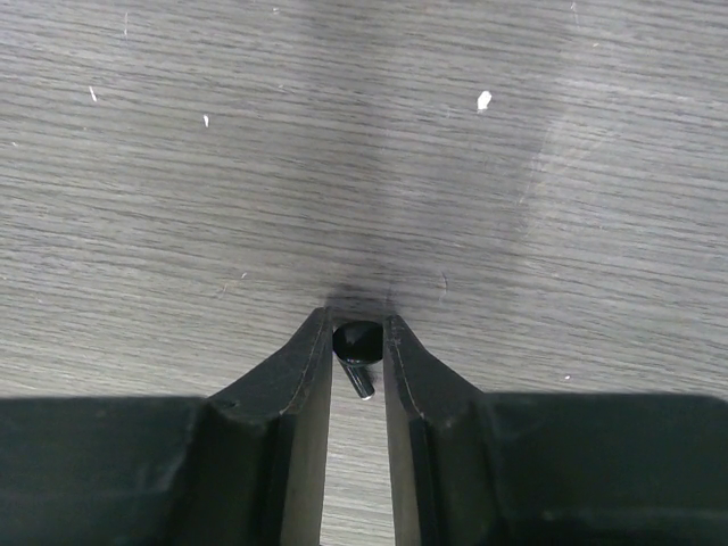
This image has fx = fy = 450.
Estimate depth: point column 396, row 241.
Looks like 0.140m.
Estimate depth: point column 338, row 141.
Looks like 0.130m.
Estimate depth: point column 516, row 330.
Looks like 0.148m.
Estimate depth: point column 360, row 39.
Looks like 0.119m.
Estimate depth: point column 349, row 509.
Looks like 0.185m.
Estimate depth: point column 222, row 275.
Looks like 0.149m.
